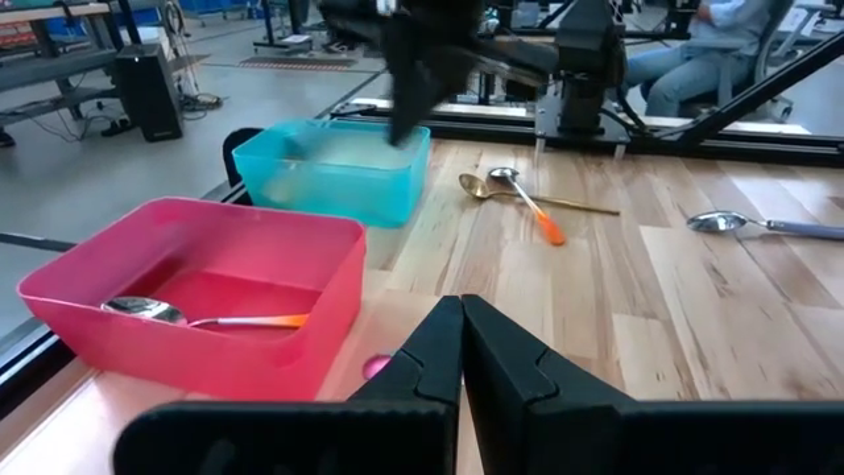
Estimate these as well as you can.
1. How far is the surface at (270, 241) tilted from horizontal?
Roughly 86 deg
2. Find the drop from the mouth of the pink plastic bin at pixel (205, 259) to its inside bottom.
Roughly 64 millimeters
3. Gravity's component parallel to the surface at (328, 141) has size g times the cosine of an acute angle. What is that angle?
Roughly 24 deg
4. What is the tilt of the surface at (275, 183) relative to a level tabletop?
Roughly 88 deg
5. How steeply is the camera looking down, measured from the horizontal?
Roughly 33 deg
